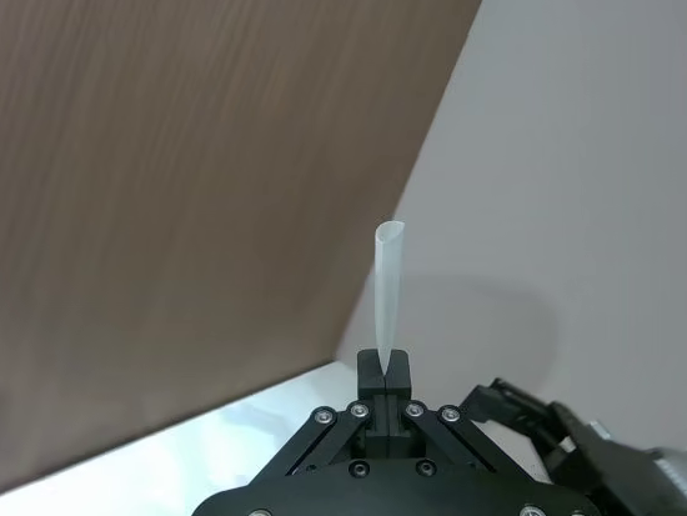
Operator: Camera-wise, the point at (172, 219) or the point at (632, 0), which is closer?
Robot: The point at (172, 219).
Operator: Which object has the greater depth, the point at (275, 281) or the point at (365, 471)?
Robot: The point at (275, 281).
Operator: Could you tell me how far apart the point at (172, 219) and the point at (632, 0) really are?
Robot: Approx. 64.1 centimetres.
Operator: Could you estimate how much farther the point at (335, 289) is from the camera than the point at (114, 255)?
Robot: Approx. 36.7 centimetres.
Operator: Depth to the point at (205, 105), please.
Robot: Approx. 38.2 centimetres.
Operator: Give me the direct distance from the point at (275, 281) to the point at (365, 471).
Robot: Approx. 46.0 centimetres.
